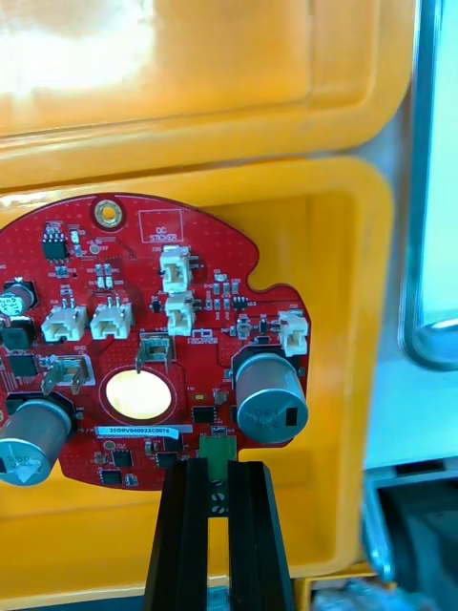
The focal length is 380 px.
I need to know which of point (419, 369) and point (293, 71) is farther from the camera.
Point (419, 369) is further away.
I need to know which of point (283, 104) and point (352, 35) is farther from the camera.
Point (283, 104) is further away.
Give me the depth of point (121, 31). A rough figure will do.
It's about 7 inches away.
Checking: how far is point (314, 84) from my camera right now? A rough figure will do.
Looks like 8 inches.
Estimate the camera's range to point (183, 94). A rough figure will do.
I'd estimate 8 inches.
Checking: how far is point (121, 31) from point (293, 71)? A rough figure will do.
Just about 4 inches.
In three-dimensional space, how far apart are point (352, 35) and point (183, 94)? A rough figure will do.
Straight line: 3 inches.
